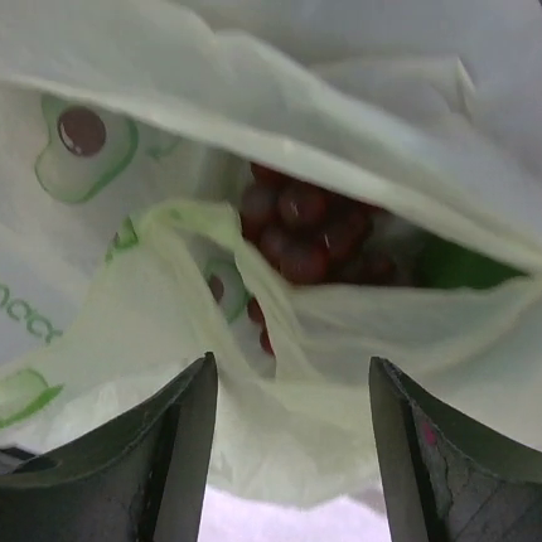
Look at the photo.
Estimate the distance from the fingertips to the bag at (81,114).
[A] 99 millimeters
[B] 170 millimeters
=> [B] 170 millimeters
